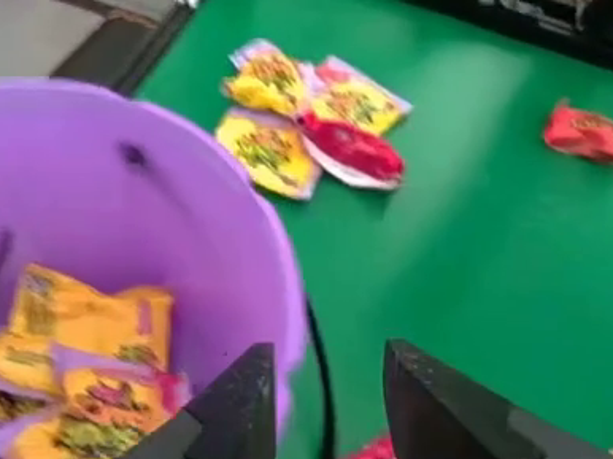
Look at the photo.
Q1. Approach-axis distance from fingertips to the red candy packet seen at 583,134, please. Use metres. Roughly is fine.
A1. Approximately 0.33 metres.

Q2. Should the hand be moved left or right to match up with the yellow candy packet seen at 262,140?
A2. Left.

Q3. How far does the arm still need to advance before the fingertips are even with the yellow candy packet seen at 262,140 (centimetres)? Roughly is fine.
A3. Approximately 28 centimetres.

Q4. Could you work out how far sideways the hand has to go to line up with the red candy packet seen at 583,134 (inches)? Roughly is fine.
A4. Right: 9 inches.

